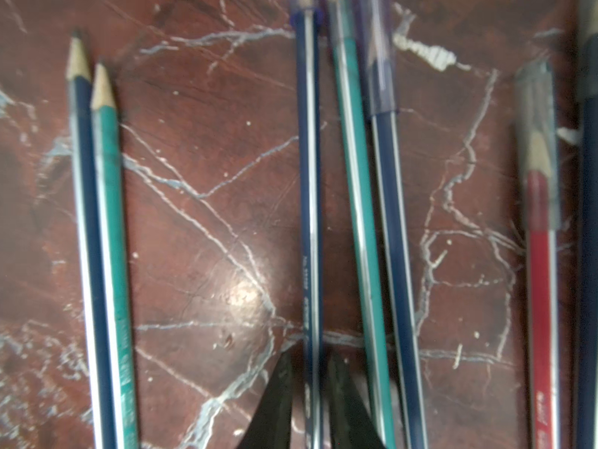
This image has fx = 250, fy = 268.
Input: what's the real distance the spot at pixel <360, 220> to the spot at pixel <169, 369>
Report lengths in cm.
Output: 10 cm
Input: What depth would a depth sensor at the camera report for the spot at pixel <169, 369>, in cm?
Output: 11 cm
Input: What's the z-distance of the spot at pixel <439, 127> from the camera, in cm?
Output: 8 cm
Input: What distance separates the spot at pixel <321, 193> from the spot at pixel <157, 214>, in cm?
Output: 6 cm
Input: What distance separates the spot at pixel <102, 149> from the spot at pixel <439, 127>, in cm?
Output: 12 cm
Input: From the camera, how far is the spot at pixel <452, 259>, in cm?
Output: 9 cm
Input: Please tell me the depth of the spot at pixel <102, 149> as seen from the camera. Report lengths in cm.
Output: 9 cm
